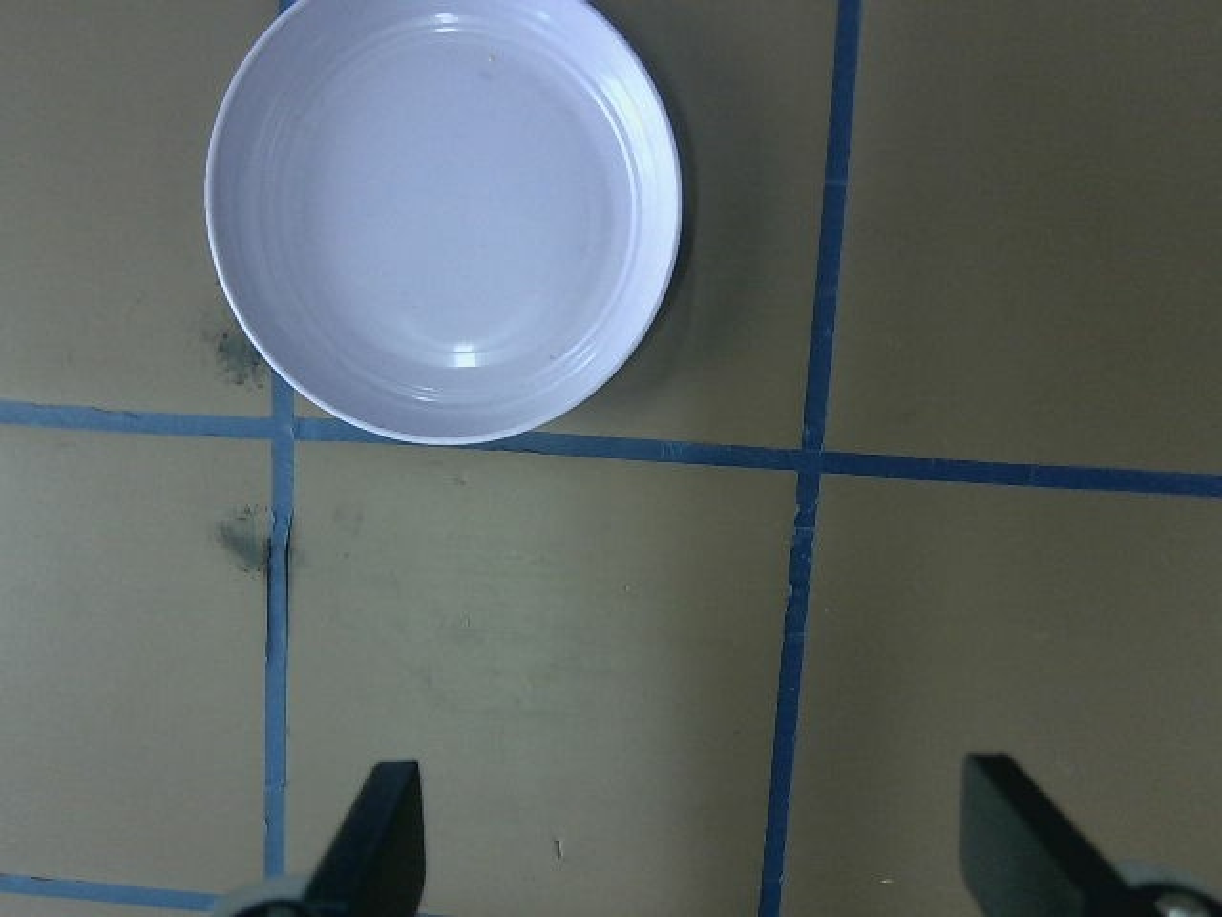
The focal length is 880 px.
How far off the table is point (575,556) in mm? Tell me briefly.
Relative to the table, the height of point (575,556) is 0 mm.
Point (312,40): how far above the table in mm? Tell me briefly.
Relative to the table, the height of point (312,40) is 17 mm.
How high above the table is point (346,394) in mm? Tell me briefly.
Measured up from the table, point (346,394) is at 17 mm.
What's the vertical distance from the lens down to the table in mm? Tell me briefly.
The camera is 397 mm above the table.
